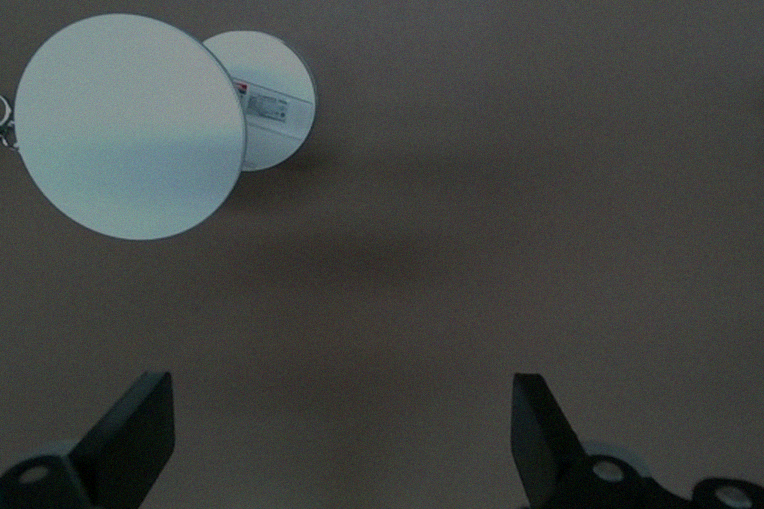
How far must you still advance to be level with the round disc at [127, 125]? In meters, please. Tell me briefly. Estimated 0.135 m.
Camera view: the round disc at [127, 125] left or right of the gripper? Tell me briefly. Left, I think.
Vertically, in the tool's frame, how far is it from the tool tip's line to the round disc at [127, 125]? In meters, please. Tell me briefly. Approximately 0.073 m up.
